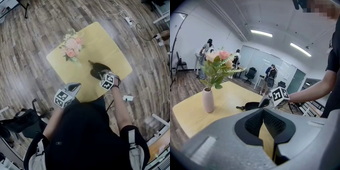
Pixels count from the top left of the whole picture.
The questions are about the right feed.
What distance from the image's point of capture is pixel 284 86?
105.36 inches

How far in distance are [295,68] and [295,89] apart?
1.562 m

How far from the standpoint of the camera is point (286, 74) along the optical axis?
2988mm

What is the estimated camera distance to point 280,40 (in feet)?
7.746

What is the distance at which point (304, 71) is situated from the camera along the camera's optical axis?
250.1 cm

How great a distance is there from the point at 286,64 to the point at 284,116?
3812mm

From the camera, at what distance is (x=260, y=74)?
348.0 centimetres

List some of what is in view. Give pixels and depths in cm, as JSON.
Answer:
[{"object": "case", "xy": [251, 106], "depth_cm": 36.9}]

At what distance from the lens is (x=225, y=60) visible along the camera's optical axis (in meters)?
0.157

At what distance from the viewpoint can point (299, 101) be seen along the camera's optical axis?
21.9 centimetres

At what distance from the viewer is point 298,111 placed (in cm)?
192.2

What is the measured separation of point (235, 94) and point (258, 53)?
3.744 metres

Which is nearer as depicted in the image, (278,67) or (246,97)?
(246,97)

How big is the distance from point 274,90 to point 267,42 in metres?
4.222

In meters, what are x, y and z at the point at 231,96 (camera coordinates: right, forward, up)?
(-0.200, 0.405, -0.098)

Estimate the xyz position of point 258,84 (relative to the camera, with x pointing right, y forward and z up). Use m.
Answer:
(0.243, 3.525, 0.012)

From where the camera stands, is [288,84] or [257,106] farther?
[288,84]

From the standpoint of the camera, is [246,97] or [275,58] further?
[275,58]
